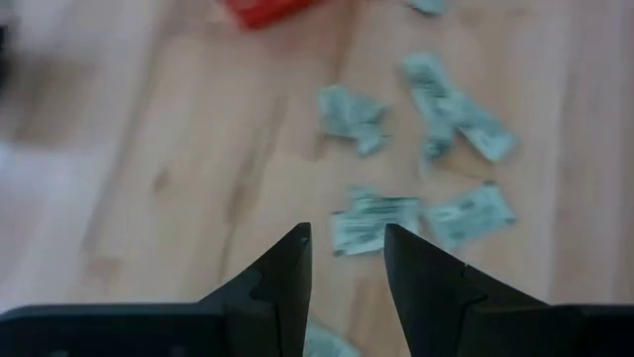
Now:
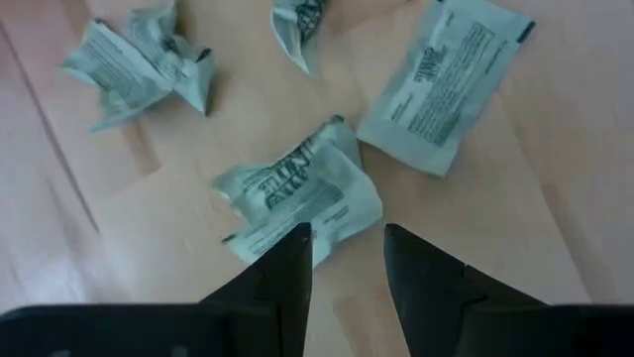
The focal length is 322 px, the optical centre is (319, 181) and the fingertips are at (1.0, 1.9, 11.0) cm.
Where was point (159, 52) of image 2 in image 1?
[365, 121]
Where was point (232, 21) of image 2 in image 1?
[404, 131]
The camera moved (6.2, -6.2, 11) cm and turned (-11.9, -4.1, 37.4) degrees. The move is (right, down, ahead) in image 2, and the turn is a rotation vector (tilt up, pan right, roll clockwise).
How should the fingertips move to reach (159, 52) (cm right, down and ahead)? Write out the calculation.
Same point in image 1: (365, 121)
Lens distortion: small
Without the rotation = (365, 121) rotated by (11.9, 4.1, -37.4) degrees = (319, 27)
Disparity in x = 319 - 159 = 160 px
Pixels from centre = 319 - 319 = 0 px
Depth = (focal length × move right - pixels from centre × move ahead) / disparity = (322 × 6.2 - 0 × 11) / 160 = (1996.4 - 0) / 160 = 1996.4 / 160 = 12.5 cm
Right of the camera = (x - centre x) × depth / focal length = (159 - 319) × 12.5 / 322 = -6.2 cm
Down from the camera = (y - centre y) × depth / focal length = (52 - 181) × 12.5 / 322 = -5.0 cm
From the fingertips = (right, down, depth) - fingertips = (-6.2, -5.0, 12.5) - (1.0, 1.9, 11.0) = (-7.2, -6.9, 1.5) cm
Between the fingers? no
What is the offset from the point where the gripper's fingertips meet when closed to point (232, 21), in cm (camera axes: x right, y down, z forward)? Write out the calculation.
Same point in image 1: (404, 131)
Lens distortion: small
Without the rotation = (404, 131) rotated by (11.9, 4.1, -37.4) degrees = (360, 8)
Disparity in x = 360 - 232 = 128 px
Pixels from centre = 360 - 319 = 41 px
Depth = (focal length × move right - pixels from centre × move ahead) / disparity = (322 × 6.2 - 41 × 11) / 128 = (1996.4 - 451) / 128 = 1545.4 / 128 = 12.1 cm
Right of the camera = (x - centre x) × depth / focal length = (232 - 319) × 12.1 / 322 = -3.3 cm
Down from the camera = (y - centre y) × depth / focal length = (21 - 181) × 12.1 / 322 = -6.0 cm
From the fingertips = (right, down, depth) - fingertips = (-3.3, -6.0, 12.1) - (1.0, 1.9, 11.0) = (-4.3, -7.9, 1.1) cm
Between the fingers? no
